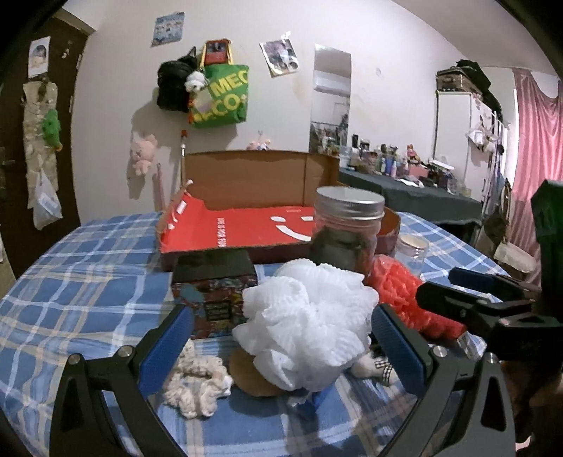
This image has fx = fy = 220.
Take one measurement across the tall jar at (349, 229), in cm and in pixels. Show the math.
True span ≈ 5.1 cm
Endpoints: (314, 221), (376, 235)
Span in the image = √((376 - 314)² + (235 - 221)²) = 64 px
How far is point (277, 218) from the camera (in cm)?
45.4
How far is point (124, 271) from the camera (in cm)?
23.9
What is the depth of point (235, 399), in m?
0.124
